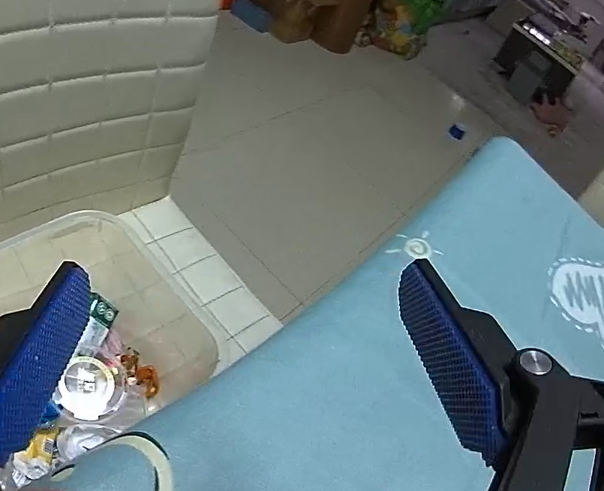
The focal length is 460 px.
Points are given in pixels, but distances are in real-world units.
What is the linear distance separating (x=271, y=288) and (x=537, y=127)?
2.269m

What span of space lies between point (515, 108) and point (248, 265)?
2.262 metres

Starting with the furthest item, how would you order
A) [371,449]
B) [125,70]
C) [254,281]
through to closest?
[254,281] → [125,70] → [371,449]

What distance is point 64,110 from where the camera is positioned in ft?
1.390

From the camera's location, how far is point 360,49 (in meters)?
2.327

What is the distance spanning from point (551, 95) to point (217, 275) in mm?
2988

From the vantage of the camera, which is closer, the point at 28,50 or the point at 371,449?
the point at 371,449

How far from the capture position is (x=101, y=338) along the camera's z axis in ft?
1.539

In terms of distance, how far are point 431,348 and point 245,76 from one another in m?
1.823

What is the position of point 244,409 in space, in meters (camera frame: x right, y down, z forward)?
(-0.028, 0.089, 0.237)

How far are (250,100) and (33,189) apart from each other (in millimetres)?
1315

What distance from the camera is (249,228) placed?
132.5 centimetres

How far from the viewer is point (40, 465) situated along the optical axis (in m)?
0.374

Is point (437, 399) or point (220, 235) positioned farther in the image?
point (220, 235)

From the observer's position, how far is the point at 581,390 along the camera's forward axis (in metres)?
0.075

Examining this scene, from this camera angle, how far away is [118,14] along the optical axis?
38.3cm

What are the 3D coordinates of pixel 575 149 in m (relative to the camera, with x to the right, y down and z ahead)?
(1.861, -0.539, 2.690)

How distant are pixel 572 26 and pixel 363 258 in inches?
141.76

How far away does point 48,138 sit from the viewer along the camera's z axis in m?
0.436

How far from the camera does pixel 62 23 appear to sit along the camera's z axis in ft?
1.141

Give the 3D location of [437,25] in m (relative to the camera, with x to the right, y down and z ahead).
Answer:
(1.071, -1.592, 3.105)

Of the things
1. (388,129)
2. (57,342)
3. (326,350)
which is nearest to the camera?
(57,342)

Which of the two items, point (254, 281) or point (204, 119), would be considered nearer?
point (254, 281)
